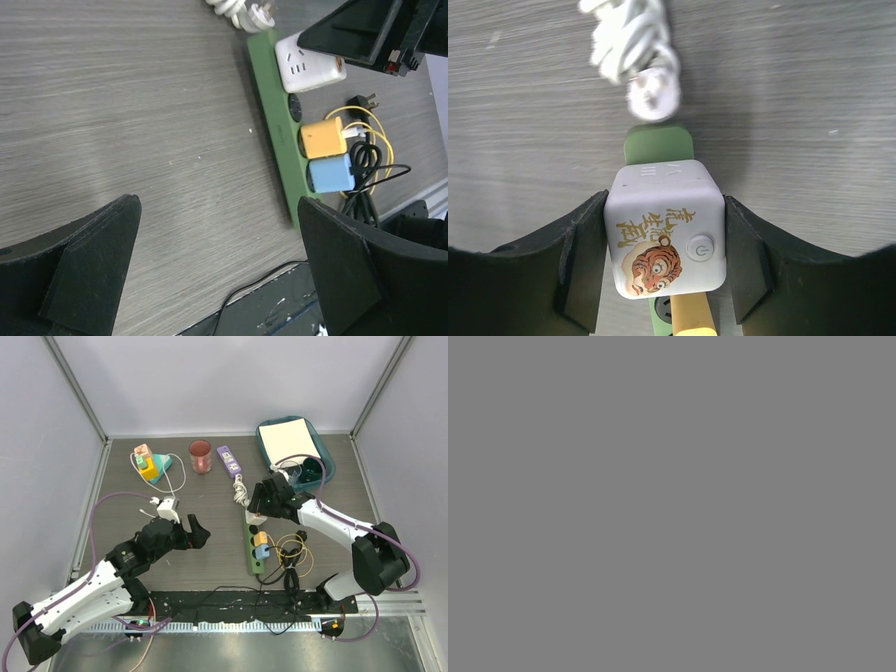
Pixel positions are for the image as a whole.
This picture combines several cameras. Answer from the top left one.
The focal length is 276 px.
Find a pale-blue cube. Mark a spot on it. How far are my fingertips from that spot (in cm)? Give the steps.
Where the fingertips would meet: pixel (218, 203), depth ≈ 14.9 cm
Pale-blue cube: pixel (330, 173), depth ≈ 32.2 cm
Ahead = object depth − fingertip depth = 32.2 − 14.9 = 17.3 cm
Right of the fingertips ≈ 12.8 cm
Down from the fingertips ≈ -1.4 cm
Distance = √(ahead² + right² + down²) = √(17.3² + 12.8² + (-1.4)²) = 21.6 cm
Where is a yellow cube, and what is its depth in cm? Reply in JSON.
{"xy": [322, 137], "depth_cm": 32.0}
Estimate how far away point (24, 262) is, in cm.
6.5
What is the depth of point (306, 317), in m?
0.364
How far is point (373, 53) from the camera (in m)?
0.222
